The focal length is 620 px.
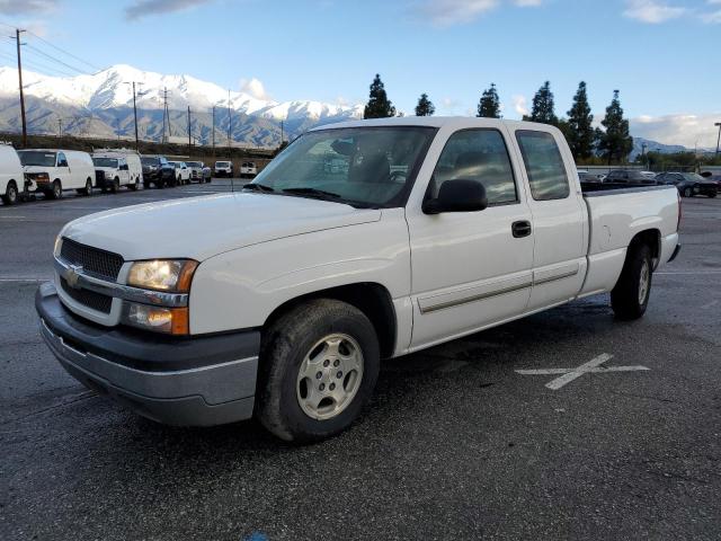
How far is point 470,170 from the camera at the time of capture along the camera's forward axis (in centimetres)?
412

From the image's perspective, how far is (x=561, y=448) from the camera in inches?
131

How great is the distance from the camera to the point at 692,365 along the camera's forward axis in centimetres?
478

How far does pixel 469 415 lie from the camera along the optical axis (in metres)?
3.76

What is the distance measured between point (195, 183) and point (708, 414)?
46.9 metres

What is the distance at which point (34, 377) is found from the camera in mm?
4289

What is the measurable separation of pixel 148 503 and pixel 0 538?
572 mm

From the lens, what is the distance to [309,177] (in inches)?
165

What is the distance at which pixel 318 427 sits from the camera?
3256 mm

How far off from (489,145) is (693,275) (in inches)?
234

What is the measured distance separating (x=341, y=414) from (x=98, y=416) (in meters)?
1.48

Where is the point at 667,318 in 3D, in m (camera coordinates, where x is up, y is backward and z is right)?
(-0.48, -6.22, 3.10)

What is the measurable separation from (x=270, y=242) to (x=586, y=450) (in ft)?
6.60

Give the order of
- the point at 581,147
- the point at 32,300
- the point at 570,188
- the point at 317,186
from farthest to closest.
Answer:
the point at 581,147, the point at 32,300, the point at 570,188, the point at 317,186

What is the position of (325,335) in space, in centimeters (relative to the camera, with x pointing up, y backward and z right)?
(-33, -318, -18)

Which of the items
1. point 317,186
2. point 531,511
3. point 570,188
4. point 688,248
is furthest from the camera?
point 688,248

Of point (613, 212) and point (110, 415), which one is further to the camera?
point (613, 212)

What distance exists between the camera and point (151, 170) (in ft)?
122

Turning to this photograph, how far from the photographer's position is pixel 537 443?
338cm

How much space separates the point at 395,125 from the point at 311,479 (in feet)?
7.78

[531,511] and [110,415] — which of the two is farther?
[110,415]

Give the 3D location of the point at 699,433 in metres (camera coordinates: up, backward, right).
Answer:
(-0.94, -3.56, 1.95)
